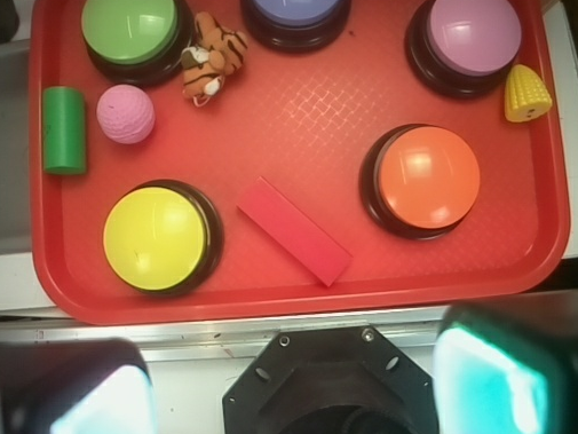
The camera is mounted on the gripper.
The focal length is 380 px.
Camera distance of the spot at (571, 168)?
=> 297 millimetres
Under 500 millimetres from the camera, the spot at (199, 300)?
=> Yes
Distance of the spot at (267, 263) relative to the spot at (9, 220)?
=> 213 millimetres
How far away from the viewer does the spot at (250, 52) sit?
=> 296 millimetres
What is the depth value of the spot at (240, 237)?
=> 284 millimetres
